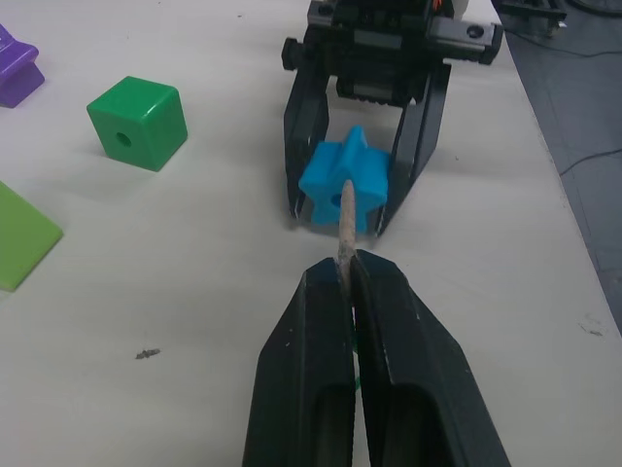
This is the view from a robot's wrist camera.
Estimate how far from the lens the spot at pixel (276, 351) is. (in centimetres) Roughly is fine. Roughly 7 cm
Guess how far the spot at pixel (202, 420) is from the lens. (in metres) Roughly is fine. Roughly 0.11 m
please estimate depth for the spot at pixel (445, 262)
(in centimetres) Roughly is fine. Roughly 16 cm
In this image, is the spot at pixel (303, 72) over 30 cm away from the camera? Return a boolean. False
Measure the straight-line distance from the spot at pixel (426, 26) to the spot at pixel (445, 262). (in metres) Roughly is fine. Roughly 0.09 m
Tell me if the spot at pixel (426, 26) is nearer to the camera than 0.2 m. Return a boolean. True
